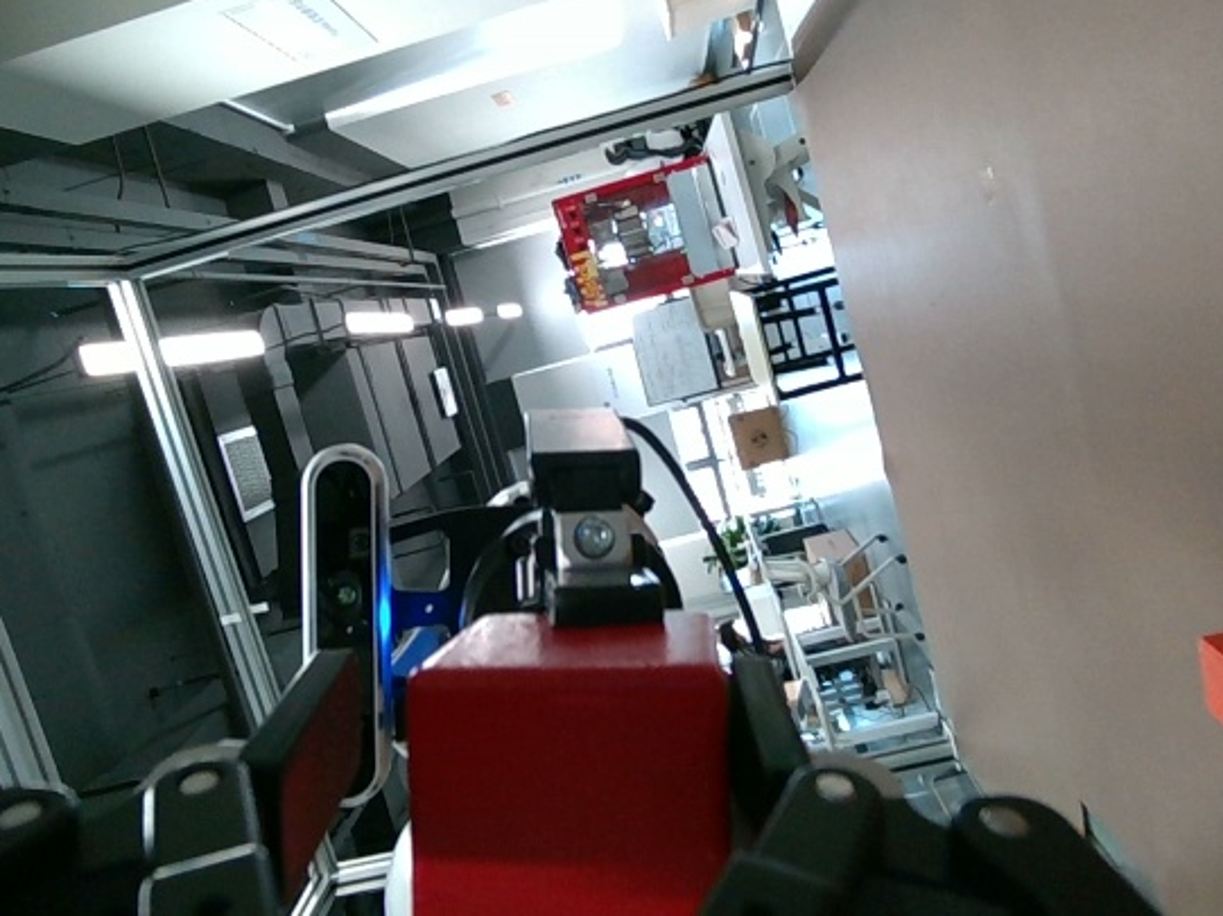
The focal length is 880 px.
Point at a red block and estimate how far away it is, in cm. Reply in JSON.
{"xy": [566, 747], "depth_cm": 13.9}
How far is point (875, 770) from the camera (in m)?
0.120
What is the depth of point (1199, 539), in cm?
55.6
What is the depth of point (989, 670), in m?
1.154
